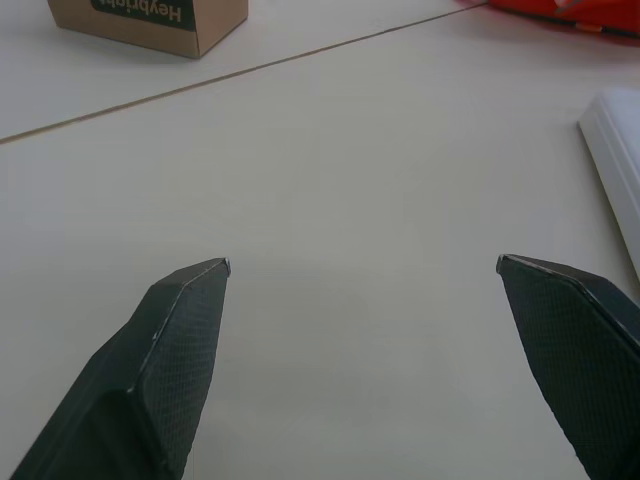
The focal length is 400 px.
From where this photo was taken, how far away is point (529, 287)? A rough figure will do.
0.09 metres
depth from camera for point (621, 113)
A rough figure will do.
0.22 metres
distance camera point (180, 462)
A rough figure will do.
0.07 metres
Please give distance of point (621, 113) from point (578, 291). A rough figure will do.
0.21 metres
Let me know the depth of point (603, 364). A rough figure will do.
0.06 metres
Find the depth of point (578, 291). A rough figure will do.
0.07 metres
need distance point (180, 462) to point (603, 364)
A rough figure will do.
0.07 metres
